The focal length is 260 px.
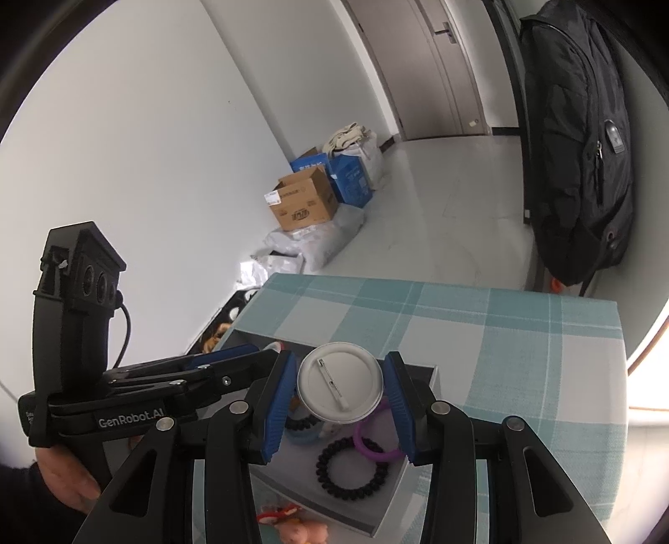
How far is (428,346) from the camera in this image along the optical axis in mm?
210

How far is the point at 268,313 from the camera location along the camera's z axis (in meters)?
0.324

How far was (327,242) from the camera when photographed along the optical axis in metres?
1.088

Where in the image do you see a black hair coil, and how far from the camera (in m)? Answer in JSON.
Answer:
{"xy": [351, 469], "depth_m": 0.153}

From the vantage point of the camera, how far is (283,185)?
1134 mm

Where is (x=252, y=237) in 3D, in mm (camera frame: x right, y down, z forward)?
(-418, -251, 1156)

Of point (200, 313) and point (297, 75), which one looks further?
point (297, 75)

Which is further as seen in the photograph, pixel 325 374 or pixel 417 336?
pixel 417 336

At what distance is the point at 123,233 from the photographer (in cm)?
67.5

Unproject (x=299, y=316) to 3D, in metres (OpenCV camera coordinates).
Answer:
(-0.048, 0.030, 0.299)

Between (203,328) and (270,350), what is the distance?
1038 millimetres

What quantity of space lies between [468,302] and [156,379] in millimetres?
247

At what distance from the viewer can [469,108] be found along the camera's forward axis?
1587 millimetres

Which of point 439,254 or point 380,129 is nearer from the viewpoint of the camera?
point 439,254

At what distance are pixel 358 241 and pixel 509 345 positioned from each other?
1.028 meters

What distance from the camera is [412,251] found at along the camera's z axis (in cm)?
98.4

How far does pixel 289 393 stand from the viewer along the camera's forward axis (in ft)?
0.327

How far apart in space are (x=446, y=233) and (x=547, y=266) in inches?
25.99
